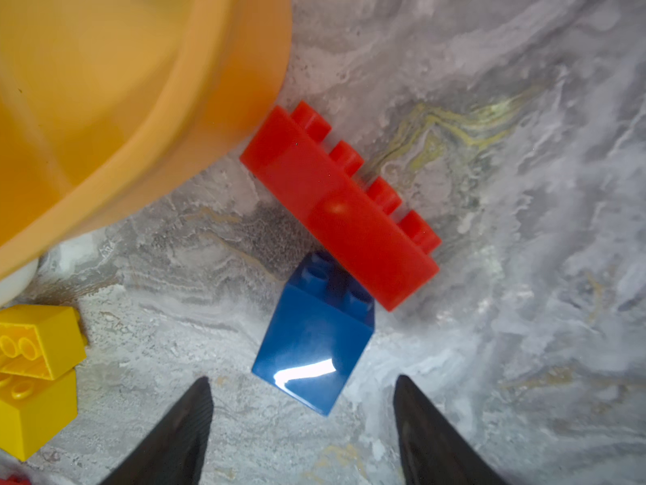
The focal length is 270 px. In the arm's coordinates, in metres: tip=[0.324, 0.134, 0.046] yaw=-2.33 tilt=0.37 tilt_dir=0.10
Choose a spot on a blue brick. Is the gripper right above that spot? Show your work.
Blue brick: pixel (313, 336)
Going straight down, the gripper lands at: (301, 382)
Gap right in the image ≈ 0.004 m
Gap up in the image ≈ 0.018 m
Image right, in the arm's axes = (cos(yaw), sin(yaw)) = (cos(-2.33), sin(-2.33)) = (-0.688, -0.725)
Image up, in the arm's axes = (-sin(yaw), cos(yaw)) = (0.725, -0.688)
Move = gap right × image right + gap up × image up = 0.004 × (-0.688, -0.725) + 0.018 × (0.725, -0.688) = (0.010, -0.015) m
Target = tip + move = (0.324, 0.134) + (0.010, -0.015) = (0.334, 0.119) m
Length of the move = √(0.010² + (-0.015)²) = 0.018 m
Lined up (within 0.02 m)? 0.018 < 0.02, so yes
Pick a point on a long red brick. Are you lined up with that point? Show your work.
Long red brick: pixel (338, 205)
Going straight down, the gripper lands at: (301, 382)
Gap right in the image ≈ 0.011 m
Gap up in the image ≈ 0.061 m
Image right, in the arm's axes = (cos(yaw), sin(yaw)) = (cos(-2.33), sin(-2.33)) = (-0.688, -0.725)
Image up, in the arm's axes = (-sin(yaw), cos(yaw)) = (0.725, -0.688)
Move = gap right × image right + gap up × image up = 0.011 × (-0.688, -0.725) + 0.061 × (0.725, -0.688) = (0.037, -0.050) m
Target = tip + move = (0.324, 0.134) + (0.037, -0.050) = (0.361, 0.084) m
Length of the move = √(0.037² + (-0.050)²) = 0.062 m
Lined up (within 0.02 m)? 0.062 ≥ 0.02, so no
